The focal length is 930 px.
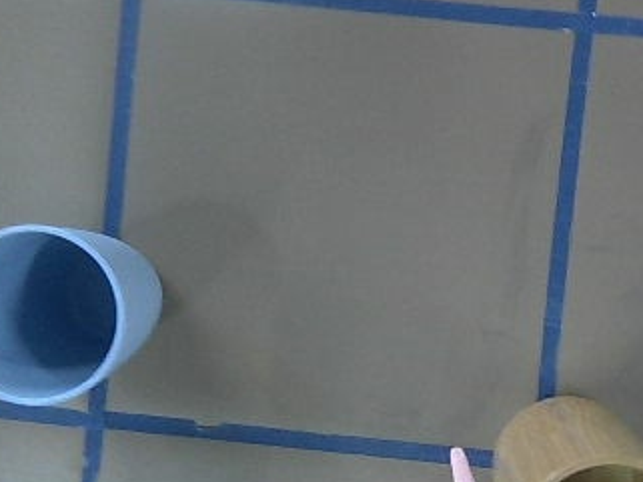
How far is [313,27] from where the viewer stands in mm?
524

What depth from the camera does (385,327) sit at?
0.519 metres

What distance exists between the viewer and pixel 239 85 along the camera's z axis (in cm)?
53.0

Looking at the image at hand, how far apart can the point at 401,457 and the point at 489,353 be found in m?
0.076

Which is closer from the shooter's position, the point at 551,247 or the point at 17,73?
the point at 551,247

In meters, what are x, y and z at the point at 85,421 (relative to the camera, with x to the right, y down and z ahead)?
(-0.132, 0.102, 0.540)

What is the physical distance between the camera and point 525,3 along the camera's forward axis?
50.7cm

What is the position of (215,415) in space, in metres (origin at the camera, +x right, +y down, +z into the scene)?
(-0.059, 0.098, 0.531)

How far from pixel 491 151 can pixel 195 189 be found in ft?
0.548

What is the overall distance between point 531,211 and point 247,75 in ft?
0.577

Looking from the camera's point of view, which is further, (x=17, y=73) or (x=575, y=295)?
(x=17, y=73)

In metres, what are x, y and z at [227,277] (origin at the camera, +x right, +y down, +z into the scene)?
(-0.052, 0.020, 0.530)

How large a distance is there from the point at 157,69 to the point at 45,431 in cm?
21.3

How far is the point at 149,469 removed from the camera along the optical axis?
21.07 inches

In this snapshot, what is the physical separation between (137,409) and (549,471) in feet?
0.806

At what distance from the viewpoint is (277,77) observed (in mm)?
527

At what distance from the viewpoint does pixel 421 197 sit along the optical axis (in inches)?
20.36

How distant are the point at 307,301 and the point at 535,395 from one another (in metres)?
0.138

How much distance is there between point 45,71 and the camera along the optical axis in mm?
541

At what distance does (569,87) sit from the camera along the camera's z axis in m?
0.505
